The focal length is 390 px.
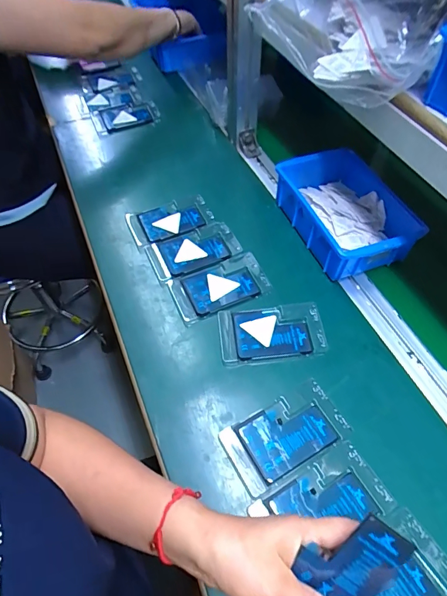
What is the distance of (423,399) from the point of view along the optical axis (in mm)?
445

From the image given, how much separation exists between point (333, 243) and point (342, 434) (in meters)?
0.223

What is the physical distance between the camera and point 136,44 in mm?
723

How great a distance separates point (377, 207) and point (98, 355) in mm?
987

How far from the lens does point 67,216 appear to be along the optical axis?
79.5 centimetres

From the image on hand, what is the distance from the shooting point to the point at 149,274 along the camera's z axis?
545mm

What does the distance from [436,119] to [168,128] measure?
535mm

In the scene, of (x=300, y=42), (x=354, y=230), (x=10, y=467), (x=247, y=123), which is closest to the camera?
(x=10, y=467)

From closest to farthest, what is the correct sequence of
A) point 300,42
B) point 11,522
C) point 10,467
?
point 11,522 → point 10,467 → point 300,42

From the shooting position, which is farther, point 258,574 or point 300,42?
point 300,42

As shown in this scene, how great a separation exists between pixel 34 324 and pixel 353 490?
1.181 m

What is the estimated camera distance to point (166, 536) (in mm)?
307

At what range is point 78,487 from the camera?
0.336 meters

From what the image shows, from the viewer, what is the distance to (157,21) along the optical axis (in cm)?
66.8

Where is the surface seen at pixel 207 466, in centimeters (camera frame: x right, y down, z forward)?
(-1.7, 17.5, 40.5)

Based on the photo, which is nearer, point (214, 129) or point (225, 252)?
point (225, 252)

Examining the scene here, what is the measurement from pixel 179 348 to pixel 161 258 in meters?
0.147

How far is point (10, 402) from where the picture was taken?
34.0cm

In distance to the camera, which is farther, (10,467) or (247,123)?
(247,123)

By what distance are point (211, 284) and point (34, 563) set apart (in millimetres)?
357

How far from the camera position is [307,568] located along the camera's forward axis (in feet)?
0.939

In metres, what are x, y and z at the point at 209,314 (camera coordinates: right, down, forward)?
(-0.019, 0.022, 0.504)

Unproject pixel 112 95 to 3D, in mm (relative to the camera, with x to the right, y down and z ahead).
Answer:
(-225, -410, 791)
